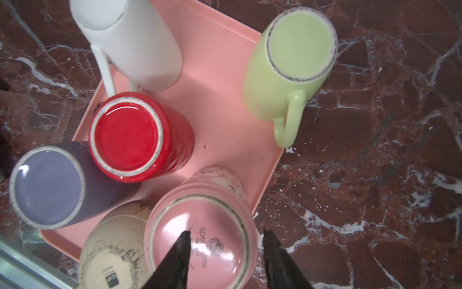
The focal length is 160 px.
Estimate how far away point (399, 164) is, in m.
0.227
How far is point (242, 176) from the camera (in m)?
0.232
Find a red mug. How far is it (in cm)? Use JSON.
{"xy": [142, 135], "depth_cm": 15.4}
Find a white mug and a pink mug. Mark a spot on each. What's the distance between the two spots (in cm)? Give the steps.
White mug: pixel (125, 30), depth ≈ 14.4 cm
Pink mug: pixel (206, 207), depth ≈ 11.7 cm
Gap in the image plane ≈ 15.5 cm
Depth gap = 14.4 - 11.7 = 2.7 cm
Straight-line distance = sqrt(gap in the image plane^2 + depth gap^2) = sqrt(15.5^2 + 2.7^2) = 15.7 cm
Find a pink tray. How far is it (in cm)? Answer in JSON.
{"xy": [234, 140], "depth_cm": 23.4}
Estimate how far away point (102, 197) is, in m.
0.173
